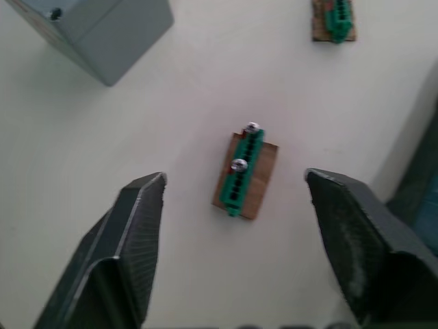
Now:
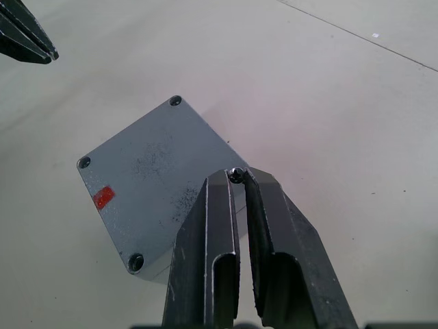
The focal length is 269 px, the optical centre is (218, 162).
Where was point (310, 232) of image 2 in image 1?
on the gripper
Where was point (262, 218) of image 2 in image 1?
on the gripper
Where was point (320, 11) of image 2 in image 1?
out of view
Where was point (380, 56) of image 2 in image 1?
out of view
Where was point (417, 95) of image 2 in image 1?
out of view
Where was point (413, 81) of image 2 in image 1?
out of view
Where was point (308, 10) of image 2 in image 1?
out of view
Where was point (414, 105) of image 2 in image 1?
out of view
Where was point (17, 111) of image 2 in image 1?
out of view
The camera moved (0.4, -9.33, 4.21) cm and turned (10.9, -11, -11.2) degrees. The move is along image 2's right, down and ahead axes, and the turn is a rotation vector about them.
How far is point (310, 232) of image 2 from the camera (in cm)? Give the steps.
Same point in image 1: it moves with the camera, so can't triangulate
Depth by eye ≈ 6.7 cm
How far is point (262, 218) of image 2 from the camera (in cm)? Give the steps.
Same point in image 1: it moves with the camera, so can't triangulate
Depth by eye ≈ 6.8 cm
